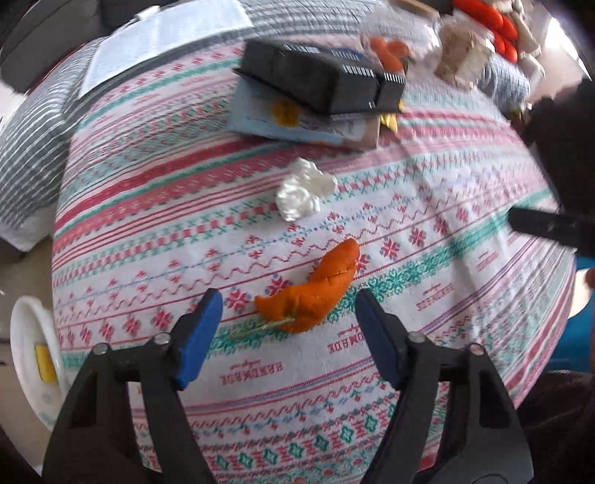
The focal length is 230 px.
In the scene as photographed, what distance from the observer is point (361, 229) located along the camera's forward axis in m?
0.16

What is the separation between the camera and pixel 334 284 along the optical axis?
12.6 centimetres

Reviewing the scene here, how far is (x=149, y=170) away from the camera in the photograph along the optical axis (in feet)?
0.57

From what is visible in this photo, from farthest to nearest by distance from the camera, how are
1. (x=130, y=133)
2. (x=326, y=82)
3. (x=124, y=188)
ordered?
(x=130, y=133) → (x=124, y=188) → (x=326, y=82)

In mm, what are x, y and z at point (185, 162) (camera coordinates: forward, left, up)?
(178, 89, 63)

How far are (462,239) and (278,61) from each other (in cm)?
19.6

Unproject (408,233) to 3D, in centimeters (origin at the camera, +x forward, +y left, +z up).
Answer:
(16.1, -9.3, 0.1)

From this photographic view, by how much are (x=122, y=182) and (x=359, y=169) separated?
0.21m

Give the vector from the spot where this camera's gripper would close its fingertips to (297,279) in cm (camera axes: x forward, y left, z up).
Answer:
(1.7, -0.6, 0.6)

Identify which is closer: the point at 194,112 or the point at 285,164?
the point at 285,164

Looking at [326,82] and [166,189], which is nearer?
[326,82]

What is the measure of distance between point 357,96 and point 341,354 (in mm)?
160

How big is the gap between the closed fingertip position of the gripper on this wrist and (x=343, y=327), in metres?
0.04

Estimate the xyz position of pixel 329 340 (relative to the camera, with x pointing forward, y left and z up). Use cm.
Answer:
(13.4, -2.6, -6.8)

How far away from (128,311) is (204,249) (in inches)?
3.11

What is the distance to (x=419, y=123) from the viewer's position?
0.20 metres

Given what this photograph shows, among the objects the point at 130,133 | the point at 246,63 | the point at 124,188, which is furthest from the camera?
the point at 130,133

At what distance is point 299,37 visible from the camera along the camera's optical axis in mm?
257

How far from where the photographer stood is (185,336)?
76 millimetres

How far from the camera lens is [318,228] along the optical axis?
161 millimetres

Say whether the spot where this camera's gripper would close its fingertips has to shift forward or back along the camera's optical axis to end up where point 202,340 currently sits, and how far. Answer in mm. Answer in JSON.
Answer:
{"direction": "back", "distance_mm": 46}

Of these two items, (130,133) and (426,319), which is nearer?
(426,319)

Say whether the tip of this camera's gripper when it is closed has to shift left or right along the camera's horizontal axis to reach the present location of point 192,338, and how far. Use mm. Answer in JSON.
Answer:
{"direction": "left", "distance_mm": 37}

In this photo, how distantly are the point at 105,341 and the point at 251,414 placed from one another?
12.3cm

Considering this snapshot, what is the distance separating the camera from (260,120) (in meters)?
0.15

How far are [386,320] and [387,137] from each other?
17.6 centimetres

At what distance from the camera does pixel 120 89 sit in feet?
0.69
